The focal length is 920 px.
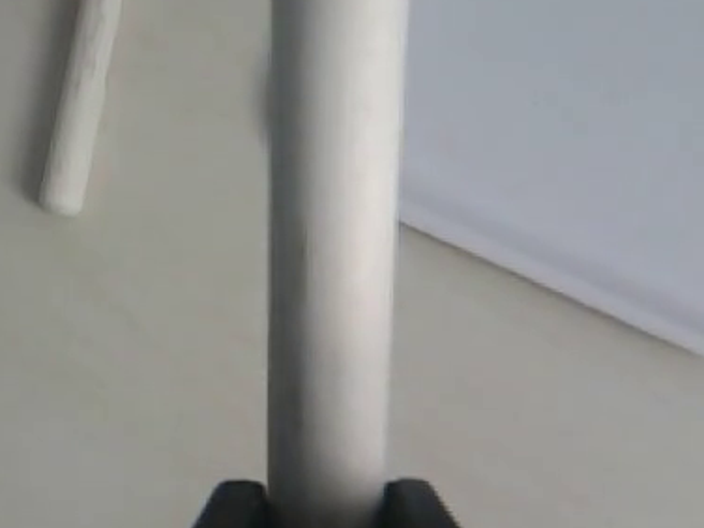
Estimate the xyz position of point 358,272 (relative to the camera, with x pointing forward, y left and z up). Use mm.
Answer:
(97, -1, -1)

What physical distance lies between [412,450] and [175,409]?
0.083m

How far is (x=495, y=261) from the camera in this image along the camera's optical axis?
32.6 centimetres

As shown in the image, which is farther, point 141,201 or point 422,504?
point 141,201

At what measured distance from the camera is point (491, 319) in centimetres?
32.6

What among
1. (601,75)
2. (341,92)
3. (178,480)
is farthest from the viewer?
(601,75)

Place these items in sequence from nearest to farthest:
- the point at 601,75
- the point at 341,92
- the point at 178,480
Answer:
the point at 341,92, the point at 178,480, the point at 601,75

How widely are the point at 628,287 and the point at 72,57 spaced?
0.213 metres

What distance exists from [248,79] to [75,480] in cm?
15.2

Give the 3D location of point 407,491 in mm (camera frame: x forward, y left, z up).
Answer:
(111, -7, -27)

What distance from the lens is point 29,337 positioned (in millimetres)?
310

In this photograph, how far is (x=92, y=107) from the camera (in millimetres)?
326

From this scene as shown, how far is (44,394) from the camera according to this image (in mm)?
308

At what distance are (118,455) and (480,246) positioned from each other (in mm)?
144

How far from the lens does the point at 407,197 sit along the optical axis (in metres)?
0.328

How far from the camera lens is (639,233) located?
0.334 metres

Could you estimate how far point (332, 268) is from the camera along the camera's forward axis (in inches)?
3.80

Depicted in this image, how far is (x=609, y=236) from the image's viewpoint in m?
0.333

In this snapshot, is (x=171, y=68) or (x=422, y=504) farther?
(x=171, y=68)

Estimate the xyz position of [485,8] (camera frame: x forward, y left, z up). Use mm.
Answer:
(343, -48, 93)

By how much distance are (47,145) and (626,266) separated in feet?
0.683

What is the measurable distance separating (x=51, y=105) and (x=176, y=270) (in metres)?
0.074
